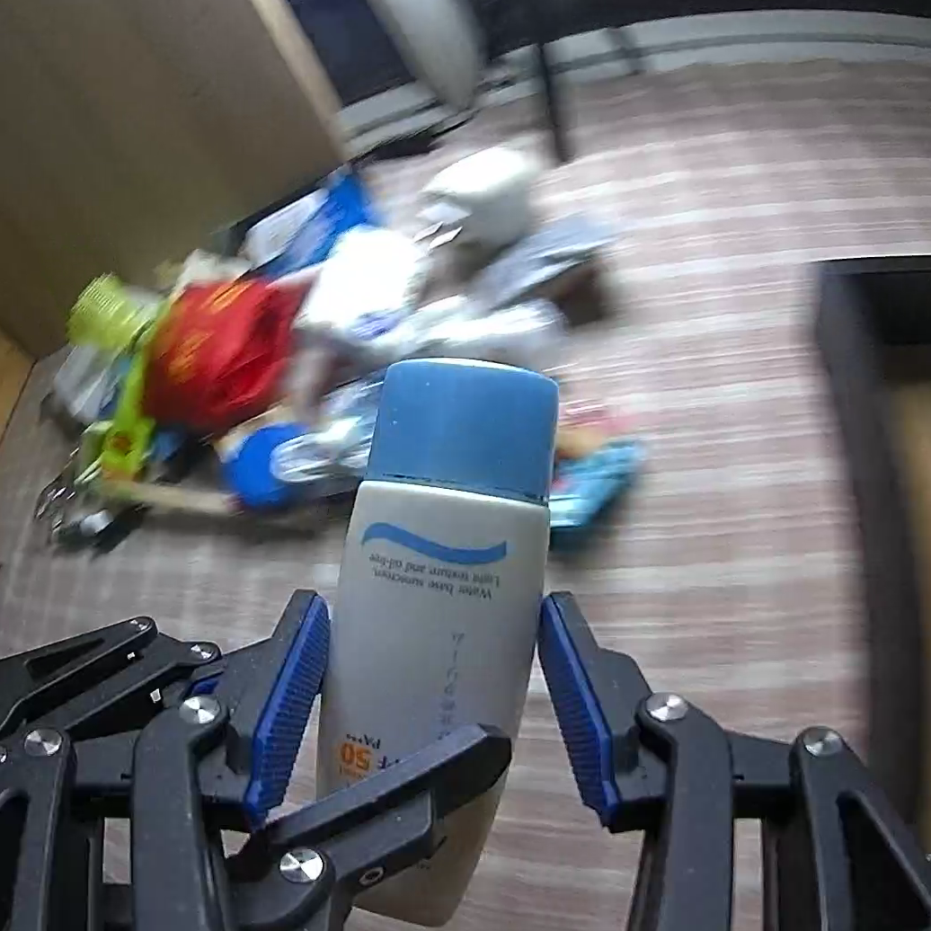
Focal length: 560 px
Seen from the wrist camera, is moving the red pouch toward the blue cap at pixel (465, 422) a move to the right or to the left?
right
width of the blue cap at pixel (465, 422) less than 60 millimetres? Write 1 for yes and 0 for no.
1
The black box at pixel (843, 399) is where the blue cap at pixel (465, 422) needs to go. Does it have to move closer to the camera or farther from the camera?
farther
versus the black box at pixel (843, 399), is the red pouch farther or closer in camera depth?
farther
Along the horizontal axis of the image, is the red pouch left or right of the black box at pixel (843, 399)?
left
